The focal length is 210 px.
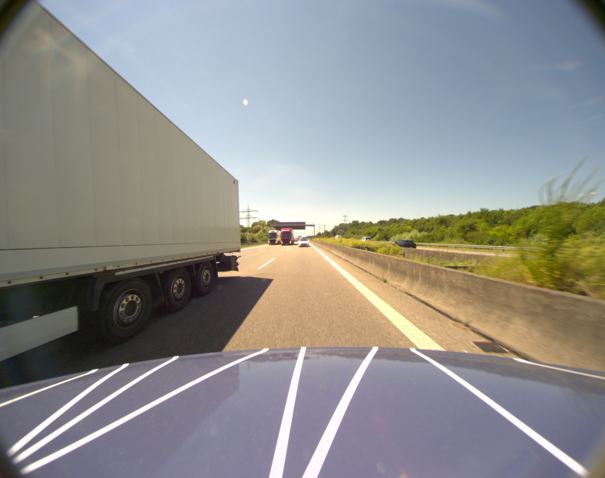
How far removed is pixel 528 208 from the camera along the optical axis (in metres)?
63.0

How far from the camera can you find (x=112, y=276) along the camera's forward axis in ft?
9.78

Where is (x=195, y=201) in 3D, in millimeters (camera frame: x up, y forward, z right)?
(993, 5348, -2721)

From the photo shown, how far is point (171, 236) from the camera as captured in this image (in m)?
4.34

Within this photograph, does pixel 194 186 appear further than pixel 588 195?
Yes

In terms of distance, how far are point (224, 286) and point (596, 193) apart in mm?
8287

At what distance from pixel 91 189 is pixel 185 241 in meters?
2.20

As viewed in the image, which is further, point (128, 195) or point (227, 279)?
point (227, 279)

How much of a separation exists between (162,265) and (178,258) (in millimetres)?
544

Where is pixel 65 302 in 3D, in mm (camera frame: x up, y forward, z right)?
(-753, 2630, -2943)

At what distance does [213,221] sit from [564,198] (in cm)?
695

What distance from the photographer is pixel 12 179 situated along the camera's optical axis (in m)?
2.00

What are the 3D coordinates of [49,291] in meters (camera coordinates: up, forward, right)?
(-0.55, 2.33, -2.78)

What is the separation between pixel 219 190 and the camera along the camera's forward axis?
694 centimetres

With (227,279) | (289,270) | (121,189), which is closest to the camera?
(121,189)

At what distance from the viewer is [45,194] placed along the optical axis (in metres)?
2.25

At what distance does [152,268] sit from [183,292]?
1257mm

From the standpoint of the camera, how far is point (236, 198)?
343 inches

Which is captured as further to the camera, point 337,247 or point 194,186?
point 337,247

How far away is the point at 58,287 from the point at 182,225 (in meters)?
2.61

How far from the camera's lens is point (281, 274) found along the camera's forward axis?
9771mm

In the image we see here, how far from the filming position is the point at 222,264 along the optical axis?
7.53 m

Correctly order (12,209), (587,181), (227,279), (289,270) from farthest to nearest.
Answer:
(289,270), (227,279), (587,181), (12,209)
